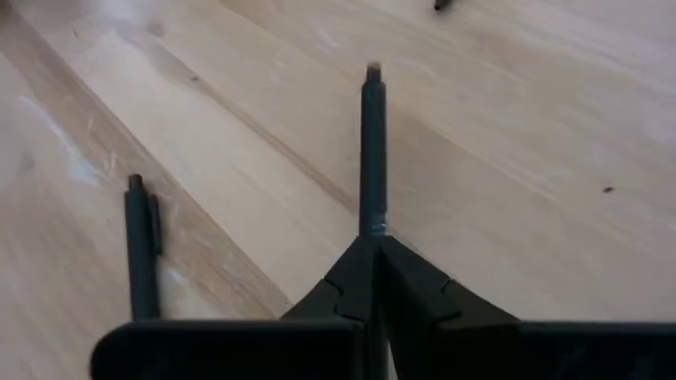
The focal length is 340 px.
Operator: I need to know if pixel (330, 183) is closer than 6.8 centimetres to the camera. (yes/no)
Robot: no
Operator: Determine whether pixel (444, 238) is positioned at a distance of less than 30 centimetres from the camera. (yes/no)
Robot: yes
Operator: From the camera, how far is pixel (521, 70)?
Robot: about 15.8 centimetres
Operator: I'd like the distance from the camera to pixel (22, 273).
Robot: about 15.1 centimetres
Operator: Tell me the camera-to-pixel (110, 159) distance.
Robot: about 17.1 centimetres
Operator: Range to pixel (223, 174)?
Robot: about 15.7 centimetres
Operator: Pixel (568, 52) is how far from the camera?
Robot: about 15.9 centimetres
